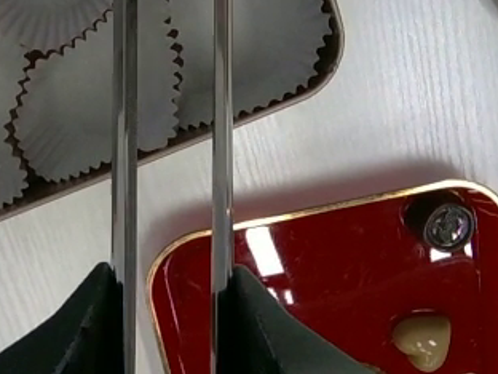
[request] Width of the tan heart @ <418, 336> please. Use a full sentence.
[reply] A gripper closing on the tan heart @ <418, 336> needs an opening of about 26 mm.
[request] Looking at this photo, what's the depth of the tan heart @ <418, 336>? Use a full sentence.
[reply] Seen from the camera, the tan heart @ <418, 336> lies at a depth of 304 mm.
